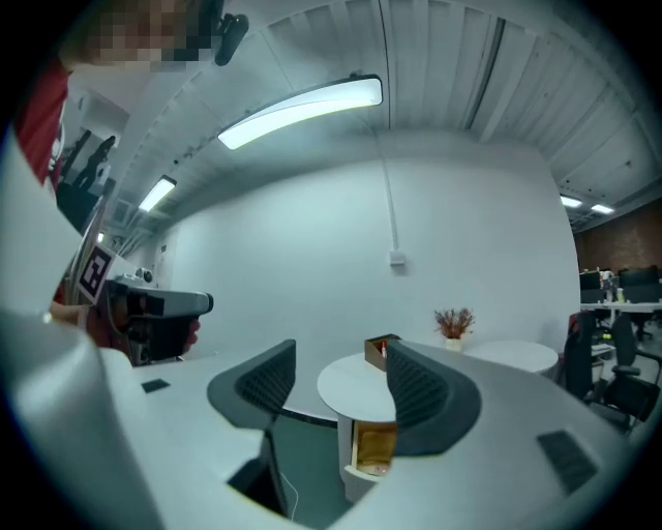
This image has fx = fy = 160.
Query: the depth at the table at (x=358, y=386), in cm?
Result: 53.8 centimeters
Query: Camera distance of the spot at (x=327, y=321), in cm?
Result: 107.5 centimeters
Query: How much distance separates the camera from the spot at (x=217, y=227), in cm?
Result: 157.9 centimeters
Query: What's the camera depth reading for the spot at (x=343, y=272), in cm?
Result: 110.3 centimeters
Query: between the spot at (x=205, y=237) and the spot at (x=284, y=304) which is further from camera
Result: the spot at (x=205, y=237)
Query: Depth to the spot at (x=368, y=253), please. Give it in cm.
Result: 107.8 centimeters
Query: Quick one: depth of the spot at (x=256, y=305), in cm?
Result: 125.2 centimeters
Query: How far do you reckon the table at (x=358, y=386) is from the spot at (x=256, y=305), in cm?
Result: 107.1 centimeters
